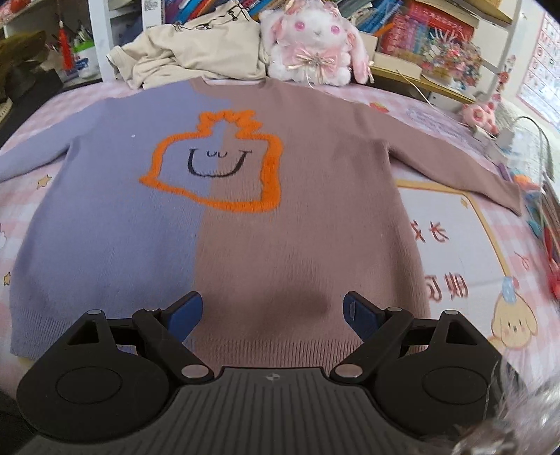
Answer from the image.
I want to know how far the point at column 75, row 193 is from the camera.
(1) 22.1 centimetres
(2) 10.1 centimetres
1
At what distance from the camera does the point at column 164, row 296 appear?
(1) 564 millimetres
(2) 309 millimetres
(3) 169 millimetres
3
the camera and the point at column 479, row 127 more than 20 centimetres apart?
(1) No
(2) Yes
2
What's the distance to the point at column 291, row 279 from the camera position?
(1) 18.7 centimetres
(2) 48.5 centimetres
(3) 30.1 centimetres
1
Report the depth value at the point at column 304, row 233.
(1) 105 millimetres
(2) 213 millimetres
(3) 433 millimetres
2
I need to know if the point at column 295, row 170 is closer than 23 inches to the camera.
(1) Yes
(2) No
1
